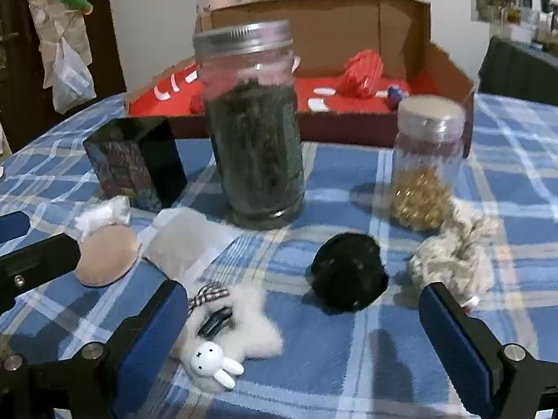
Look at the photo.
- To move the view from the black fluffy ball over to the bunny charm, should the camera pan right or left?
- Left
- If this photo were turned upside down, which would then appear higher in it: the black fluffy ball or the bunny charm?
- The bunny charm
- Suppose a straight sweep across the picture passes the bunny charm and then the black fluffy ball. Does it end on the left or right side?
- Right
